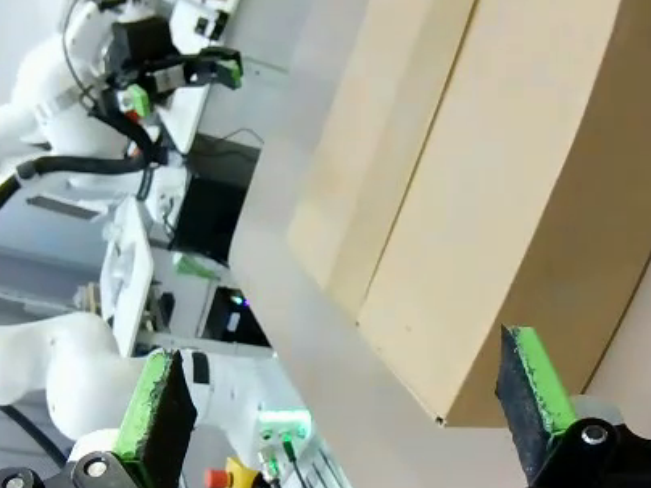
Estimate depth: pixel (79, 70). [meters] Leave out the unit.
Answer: 0.590
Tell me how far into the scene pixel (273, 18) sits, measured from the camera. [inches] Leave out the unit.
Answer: 137.3
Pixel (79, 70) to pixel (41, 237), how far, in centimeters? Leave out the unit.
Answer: 482.0
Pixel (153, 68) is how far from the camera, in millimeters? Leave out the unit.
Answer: 548
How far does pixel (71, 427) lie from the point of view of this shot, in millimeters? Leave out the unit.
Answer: 634
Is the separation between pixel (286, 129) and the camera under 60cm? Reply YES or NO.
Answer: NO.
